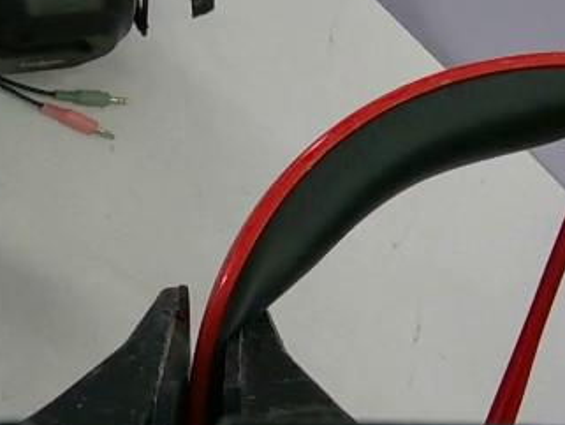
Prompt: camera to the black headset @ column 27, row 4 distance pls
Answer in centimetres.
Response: 32.8

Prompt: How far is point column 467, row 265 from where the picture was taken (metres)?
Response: 0.589

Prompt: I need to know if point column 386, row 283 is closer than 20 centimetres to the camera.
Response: no

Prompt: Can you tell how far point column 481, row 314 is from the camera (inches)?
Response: 23.2

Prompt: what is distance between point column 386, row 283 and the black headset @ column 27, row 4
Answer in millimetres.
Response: 323

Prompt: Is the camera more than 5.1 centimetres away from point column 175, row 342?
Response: yes

